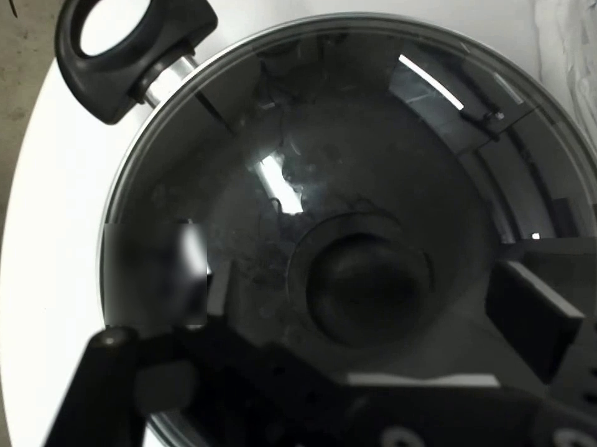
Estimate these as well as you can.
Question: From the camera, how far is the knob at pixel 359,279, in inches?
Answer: It's about 6.5 in away.

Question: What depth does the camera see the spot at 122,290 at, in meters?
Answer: Estimated at 0.246 m.

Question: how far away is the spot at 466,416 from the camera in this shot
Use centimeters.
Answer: Approximately 9.0 cm.

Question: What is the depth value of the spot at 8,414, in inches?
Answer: That's 13.8 in.

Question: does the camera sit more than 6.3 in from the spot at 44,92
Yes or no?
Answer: Yes

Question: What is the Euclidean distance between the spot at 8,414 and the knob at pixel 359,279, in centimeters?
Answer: Looks like 33.7 cm.

